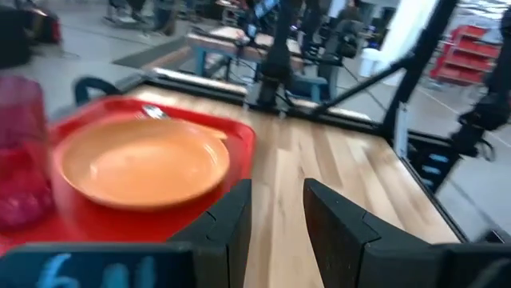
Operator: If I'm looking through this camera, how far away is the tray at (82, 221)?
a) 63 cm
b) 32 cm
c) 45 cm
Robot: b) 32 cm
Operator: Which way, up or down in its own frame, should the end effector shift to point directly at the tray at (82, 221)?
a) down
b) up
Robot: a) down
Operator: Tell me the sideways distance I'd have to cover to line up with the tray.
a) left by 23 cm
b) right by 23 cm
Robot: a) left by 23 cm
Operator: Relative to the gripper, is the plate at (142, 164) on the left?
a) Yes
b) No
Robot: a) Yes
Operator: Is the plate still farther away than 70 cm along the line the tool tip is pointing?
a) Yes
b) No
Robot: b) No
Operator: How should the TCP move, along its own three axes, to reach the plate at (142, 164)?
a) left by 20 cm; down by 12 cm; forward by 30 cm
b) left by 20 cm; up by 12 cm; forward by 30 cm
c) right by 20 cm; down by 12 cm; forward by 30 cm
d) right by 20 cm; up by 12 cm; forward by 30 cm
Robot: a) left by 20 cm; down by 12 cm; forward by 30 cm
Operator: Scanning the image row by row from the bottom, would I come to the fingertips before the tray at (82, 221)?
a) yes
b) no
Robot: b) no
